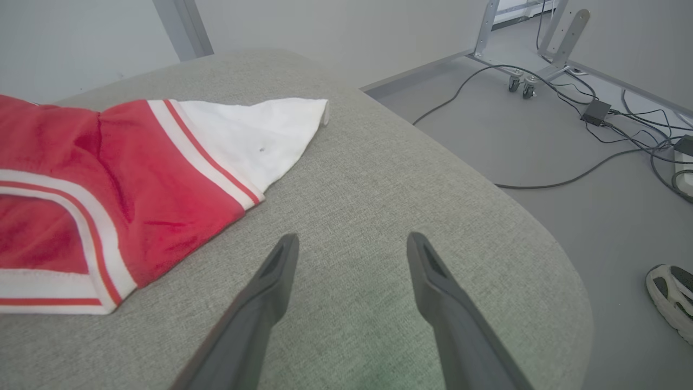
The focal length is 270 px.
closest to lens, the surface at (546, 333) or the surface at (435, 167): The surface at (546, 333).
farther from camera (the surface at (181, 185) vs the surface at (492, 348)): The surface at (181, 185).
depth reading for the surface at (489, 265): 15.9 cm.
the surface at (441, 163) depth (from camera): 21.7 cm.
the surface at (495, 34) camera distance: 130.1 cm.
